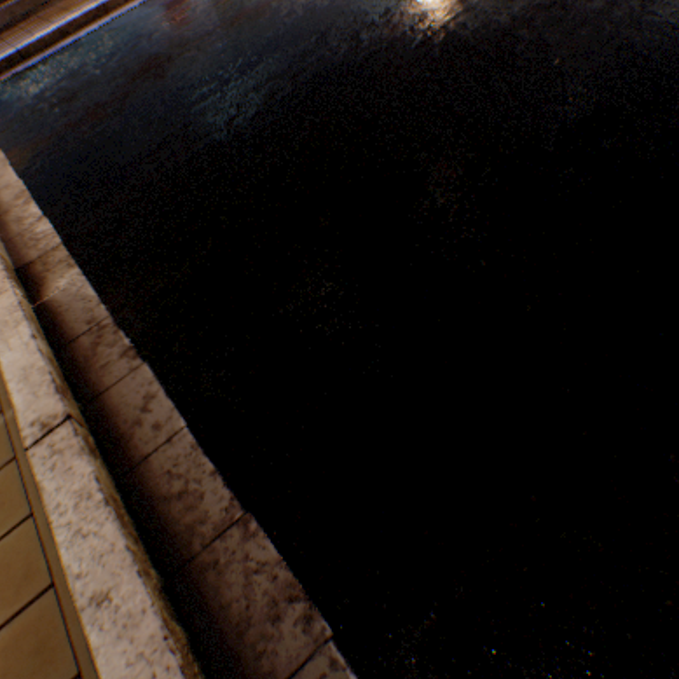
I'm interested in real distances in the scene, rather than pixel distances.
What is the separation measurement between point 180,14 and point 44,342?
5.99 m

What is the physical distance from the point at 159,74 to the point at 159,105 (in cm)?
88

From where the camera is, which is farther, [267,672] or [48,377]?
[48,377]

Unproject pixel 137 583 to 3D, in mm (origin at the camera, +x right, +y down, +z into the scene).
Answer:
(-687, 804, 1907)

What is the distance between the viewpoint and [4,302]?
10.7 ft

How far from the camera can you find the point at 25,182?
490 centimetres

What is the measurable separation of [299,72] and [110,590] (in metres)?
4.24

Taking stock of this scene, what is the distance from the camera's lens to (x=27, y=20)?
8978mm

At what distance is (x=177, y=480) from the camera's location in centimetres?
236

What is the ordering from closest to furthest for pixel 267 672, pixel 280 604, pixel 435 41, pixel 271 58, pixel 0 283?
1. pixel 267 672
2. pixel 280 604
3. pixel 0 283
4. pixel 435 41
5. pixel 271 58

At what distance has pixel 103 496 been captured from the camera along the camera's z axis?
216 centimetres

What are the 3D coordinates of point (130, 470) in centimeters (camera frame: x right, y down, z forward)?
(-93, 56, 245)

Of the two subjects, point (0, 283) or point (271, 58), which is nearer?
point (0, 283)

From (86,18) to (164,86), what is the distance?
165 inches

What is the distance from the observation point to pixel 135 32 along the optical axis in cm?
714

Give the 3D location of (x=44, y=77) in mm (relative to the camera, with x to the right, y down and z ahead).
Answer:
(-4068, -3609, 7036)

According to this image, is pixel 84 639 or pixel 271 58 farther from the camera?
pixel 271 58

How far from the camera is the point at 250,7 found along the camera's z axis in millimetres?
6286

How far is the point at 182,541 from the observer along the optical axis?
2.18 metres

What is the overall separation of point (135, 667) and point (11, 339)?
2004 millimetres

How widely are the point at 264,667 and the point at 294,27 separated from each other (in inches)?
219

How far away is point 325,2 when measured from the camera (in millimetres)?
5621

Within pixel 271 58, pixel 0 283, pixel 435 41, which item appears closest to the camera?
pixel 0 283
